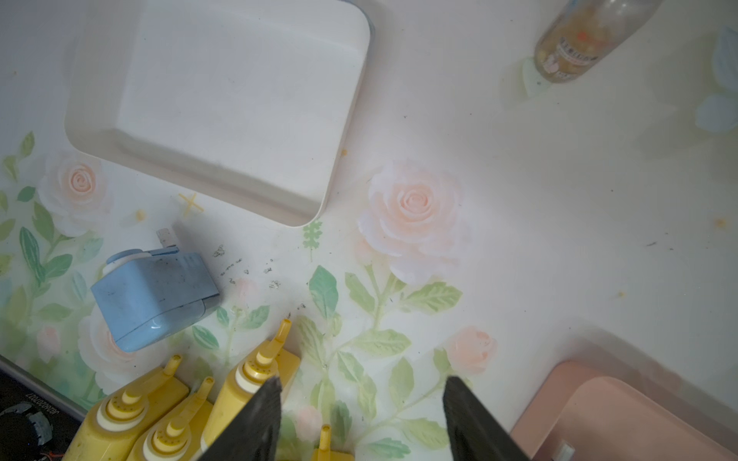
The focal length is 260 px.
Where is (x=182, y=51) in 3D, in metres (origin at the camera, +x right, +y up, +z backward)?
(-0.191, 0.187, -0.274)

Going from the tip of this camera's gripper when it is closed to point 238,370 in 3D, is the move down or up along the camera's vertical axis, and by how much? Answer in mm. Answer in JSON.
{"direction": "down", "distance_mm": 49}

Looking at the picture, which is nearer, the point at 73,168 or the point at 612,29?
the point at 612,29

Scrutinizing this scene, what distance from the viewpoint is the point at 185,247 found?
0.943 ft

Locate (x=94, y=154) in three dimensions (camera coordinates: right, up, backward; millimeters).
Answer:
(-290, 86, -279)

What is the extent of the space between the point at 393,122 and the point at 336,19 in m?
0.111

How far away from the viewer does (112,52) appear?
28.2 cm

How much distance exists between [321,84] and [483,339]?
292 mm

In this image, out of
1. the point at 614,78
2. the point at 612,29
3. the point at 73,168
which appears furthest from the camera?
the point at 73,168

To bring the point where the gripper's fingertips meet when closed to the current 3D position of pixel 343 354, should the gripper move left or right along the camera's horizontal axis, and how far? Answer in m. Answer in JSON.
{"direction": "left", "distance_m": 0.021}

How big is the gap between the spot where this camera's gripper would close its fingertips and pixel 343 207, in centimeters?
19.2

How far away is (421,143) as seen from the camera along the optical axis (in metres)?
0.258

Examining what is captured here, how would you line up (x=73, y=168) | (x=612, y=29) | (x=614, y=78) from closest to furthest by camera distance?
(x=612, y=29)
(x=614, y=78)
(x=73, y=168)

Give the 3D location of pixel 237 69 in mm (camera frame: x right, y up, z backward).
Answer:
(-130, 166, -269)

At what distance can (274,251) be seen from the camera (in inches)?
10.94

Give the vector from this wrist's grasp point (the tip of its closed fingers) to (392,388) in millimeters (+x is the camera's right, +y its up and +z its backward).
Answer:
(31, -97, -179)

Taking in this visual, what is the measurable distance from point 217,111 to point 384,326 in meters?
0.276

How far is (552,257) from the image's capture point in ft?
0.827

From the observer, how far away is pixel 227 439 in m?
0.065

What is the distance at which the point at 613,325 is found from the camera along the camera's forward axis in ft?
0.819

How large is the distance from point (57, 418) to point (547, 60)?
0.631m

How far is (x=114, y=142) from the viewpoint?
0.289 m

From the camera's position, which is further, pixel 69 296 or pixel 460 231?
pixel 69 296

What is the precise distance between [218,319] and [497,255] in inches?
11.98

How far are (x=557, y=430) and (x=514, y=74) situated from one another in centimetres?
33.0

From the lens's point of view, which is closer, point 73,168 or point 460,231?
point 460,231

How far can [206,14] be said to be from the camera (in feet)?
0.883
